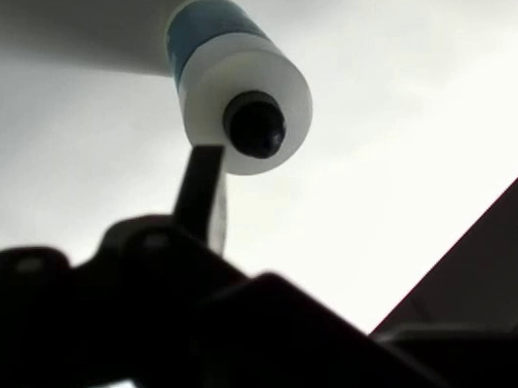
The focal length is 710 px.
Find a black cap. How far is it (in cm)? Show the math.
Pixel: (255, 126)
Opposite edges: (228, 138), (281, 112)
Apparent size = sqrt((281 - 228)**2 + (138 - 112)**2) = 59 px
True size ~ 2.6 cm
Distance from the camera = focal length * true size / apparent size = 710 * 2.6 / 59 = 31.3 cm
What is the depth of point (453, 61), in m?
0.54
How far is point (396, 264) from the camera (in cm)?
58.1
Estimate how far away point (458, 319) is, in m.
1.03
